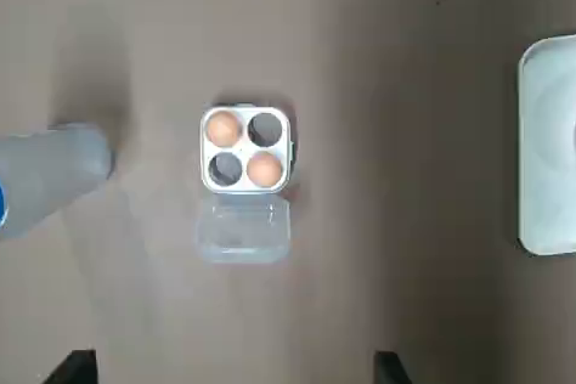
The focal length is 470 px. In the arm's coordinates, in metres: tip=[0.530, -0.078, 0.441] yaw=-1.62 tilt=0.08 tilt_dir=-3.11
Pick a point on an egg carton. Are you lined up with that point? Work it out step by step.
Egg carton: at (225, 163)
Going straight down, the gripper lands at: (259, 179)
Error right in the picture ≈ -0.041 m
Error up in the picture ≈ 0.016 m
Picture right, in the arm's axes = (cos(yaw), sin(yaw)) = (cos(-1.62), sin(-1.62)) = (-0.049, -0.999)
Picture up, in the arm's axes = (-sin(yaw), cos(yaw)) = (0.999, -0.049)
Move = error right × picture right + error up × picture up = -0.041 × (-0.049, -0.999) + 0.016 × (0.999, -0.049) = (0.018, 0.040) m
Target = tip + move = (0.530, -0.078) + (0.018, 0.040) = (0.548, -0.038) m
Length of the move = √(0.018² + 0.040²) = 0.044 m
Lined up (within 0.02 m)? 0.044 ≥ 0.02, so no
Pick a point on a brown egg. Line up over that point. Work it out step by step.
Brown egg: at (265, 169)
Going straight down, the gripper lands at: (259, 179)
Error right in the picture ≈ 0.006 m
Error up in the picture ≈ 0.010 m
Picture right, in the arm's axes = (cos(yaw), sin(yaw)) = (cos(-1.62), sin(-1.62)) = (-0.049, -0.999)
Picture up, in the arm's axes = (-sin(yaw), cos(yaw)) = (0.999, -0.049)
Move = error right × picture right + error up × picture up = 0.006 × (-0.049, -0.999) + 0.010 × (0.999, -0.049) = (0.010, -0.006) m
Target = tip + move = (0.530, -0.078) + (0.010, -0.006) = (0.540, -0.084) m
Length of the move = √(0.010² + (-0.006)²) = 0.012 m
Lined up before the move (within 0.02 m)? 0.012 < 0.02, so yes
